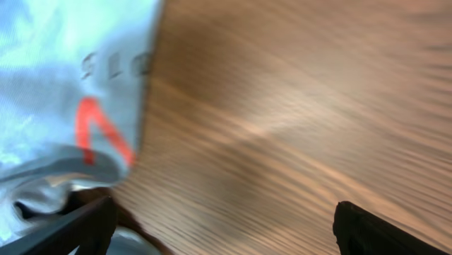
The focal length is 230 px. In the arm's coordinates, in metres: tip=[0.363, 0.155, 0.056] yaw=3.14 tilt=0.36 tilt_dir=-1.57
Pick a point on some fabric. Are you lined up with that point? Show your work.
Fabric: at (75, 42)
Where the gripper would land: (225, 168)
Error right in the image ≈ -0.090 m
Error up in the image ≈ 0.079 m
Image right, in the arm's axes = (cos(yaw), sin(yaw)) = (cos(3.14), sin(3.14)) = (-1.000, 0.002)
Image up, in the arm's axes = (-sin(yaw), cos(yaw)) = (-0.002, -1.000)
Move = error right × image right + error up × image up = -0.090 × (-1.000, 0.002) + 0.079 × (-0.002, -1.000) = (0.090, -0.079) m
Goal = tip + move = (0.363, 0.155) + (0.090, -0.079) = (0.453, 0.076) m
Length of the move = √(0.090² + (-0.079)²) = 0.120 m
Lined up (within 0.02 m)? 0.120 ≥ 0.02, so no
